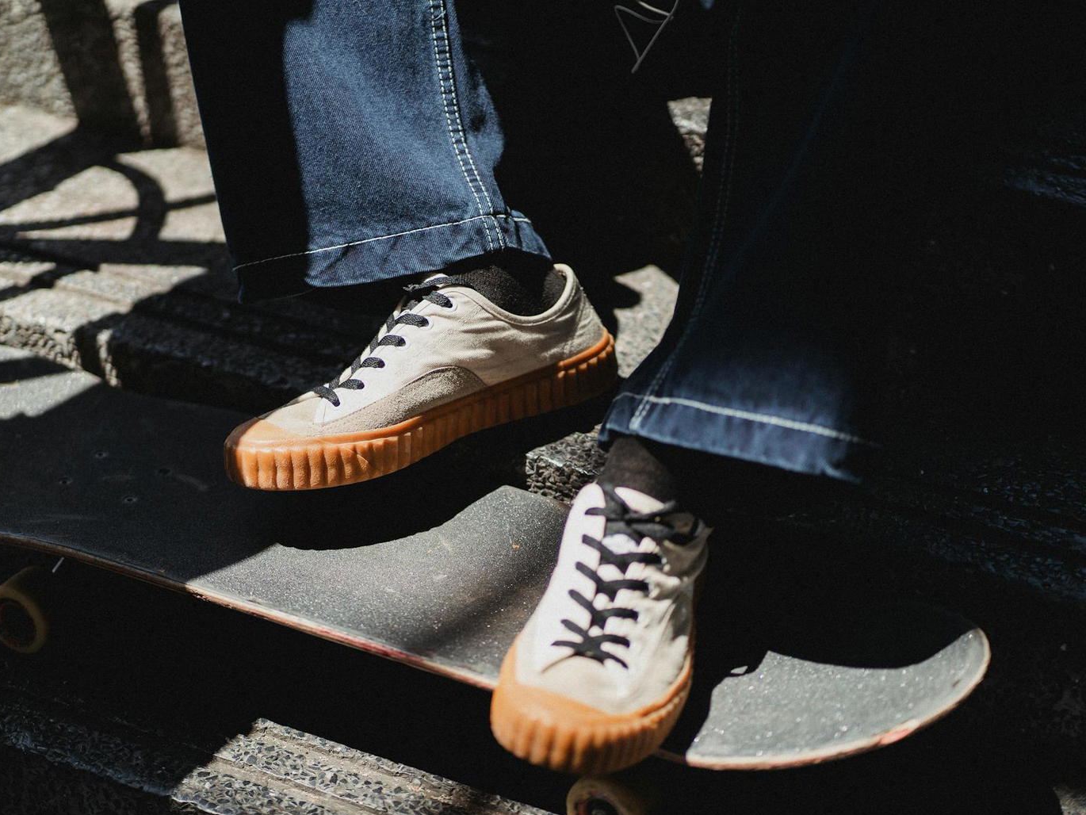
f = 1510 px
Input: How far away from the viewer does the sneaker located at (428, 386) sit (metres)? Roughly is fine. Answer in JSON.
Output: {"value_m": 0.97}
Input: Quick sanity check: the surface at (120, 425) more than 3 meters out from the camera? Answer in JSON.
Output: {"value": false}
Input: From this vantage point, how far off is the skateboard deck located at (356, 549) (metres)? Roughly is fine. Answer in JSON.
Output: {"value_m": 0.99}
Input: Checking: how far is the gum rubber sole located at (419, 430) from my camera right now (metres)? Roughly is fine. Answer in JSON.
Output: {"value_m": 0.98}
